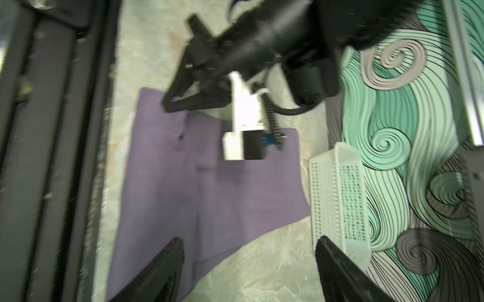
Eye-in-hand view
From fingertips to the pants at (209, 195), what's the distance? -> 21.4 centimetres
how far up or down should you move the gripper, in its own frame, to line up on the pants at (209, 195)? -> 11.3 centimetres down
